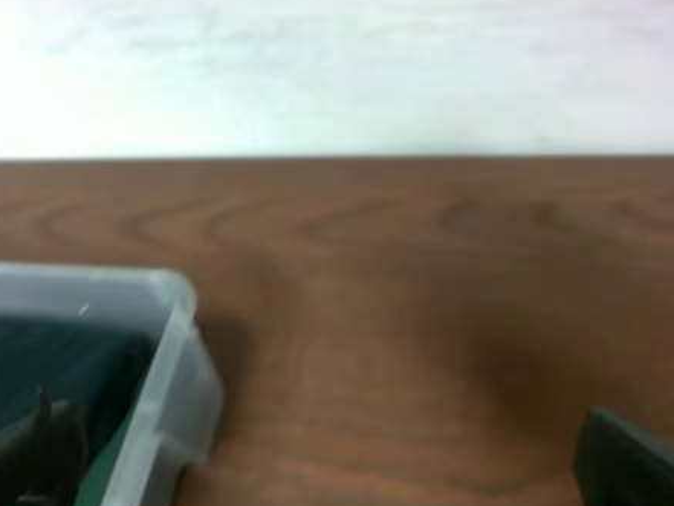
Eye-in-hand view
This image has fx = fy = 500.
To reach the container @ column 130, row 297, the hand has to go left.
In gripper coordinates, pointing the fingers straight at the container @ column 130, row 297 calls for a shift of 13.8 centimeters to the left and 9.2 centimeters down.
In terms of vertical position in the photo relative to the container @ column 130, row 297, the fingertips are further down.
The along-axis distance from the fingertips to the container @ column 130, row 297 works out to 22.7 centimeters.
